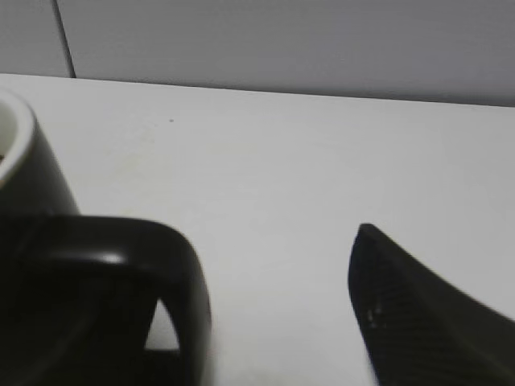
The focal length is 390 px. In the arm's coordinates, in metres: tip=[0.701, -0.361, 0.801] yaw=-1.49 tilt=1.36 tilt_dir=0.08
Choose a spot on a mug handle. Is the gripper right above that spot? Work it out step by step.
Mug handle: at (84, 244)
Going straight down, the gripper lands at: (256, 321)
Error right in the picture ≈ -0.032 m
Error up in the picture ≈ -0.028 m, after correcting for the viewing angle (in raw pixels, the point is above the landing spot)
Picture right, in the arm's axes = (cos(yaw), sin(yaw)) = (cos(-1.49), sin(-1.49)) = (0.081, -0.997)
Picture up, in the arm's axes = (-sin(yaw), cos(yaw)) = (0.997, 0.081)
Move = error right × picture right + error up × picture up = -0.032 × (0.081, -0.997) + (-0.028) × (0.997, 0.081) = (-0.031, 0.030) m
New position = tip + move = (0.701, -0.361) + (-0.031, 0.030) = (0.670, -0.331) m
Distance to move = √((-0.031)² + 0.030²) = 0.043 m
Lined up (within 0.02 m)? 0.043 ≥ 0.02, so no
